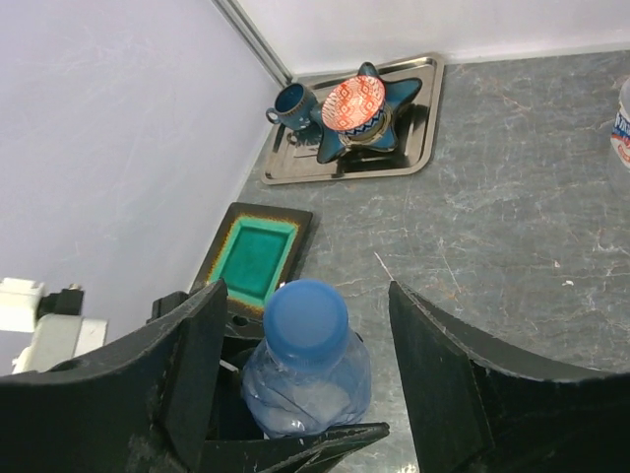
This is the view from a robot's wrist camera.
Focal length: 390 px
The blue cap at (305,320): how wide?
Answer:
33mm
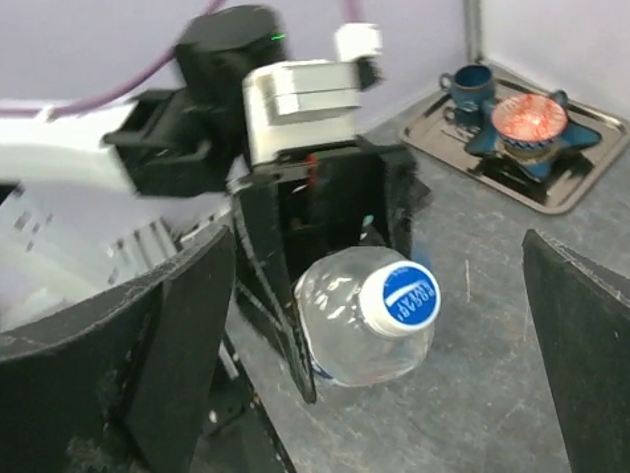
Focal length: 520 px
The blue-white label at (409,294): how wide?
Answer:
25mm
